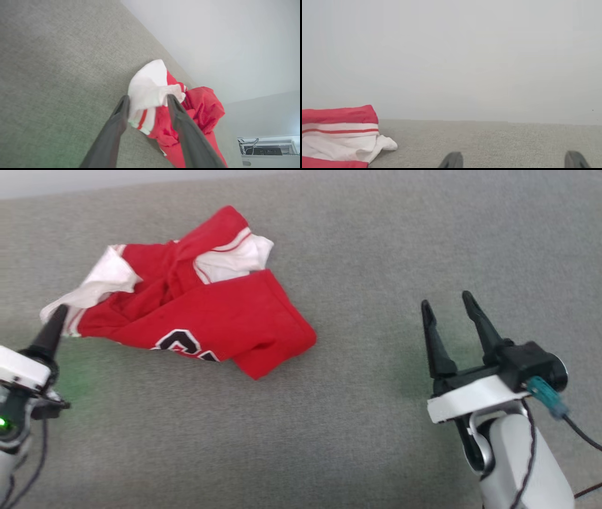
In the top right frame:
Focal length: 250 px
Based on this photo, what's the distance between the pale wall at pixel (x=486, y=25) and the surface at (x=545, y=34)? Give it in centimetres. Around 11.4 cm, point to point.
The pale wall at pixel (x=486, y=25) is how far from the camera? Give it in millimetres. It's 500 mm away.
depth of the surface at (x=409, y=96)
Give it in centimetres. The surface at (x=409, y=96) sits about 61.1 cm away.
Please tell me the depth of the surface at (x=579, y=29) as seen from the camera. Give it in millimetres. It's about 446 mm away.
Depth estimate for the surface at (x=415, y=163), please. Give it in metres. Close to 0.310 m.
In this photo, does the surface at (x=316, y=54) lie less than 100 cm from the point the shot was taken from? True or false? True.
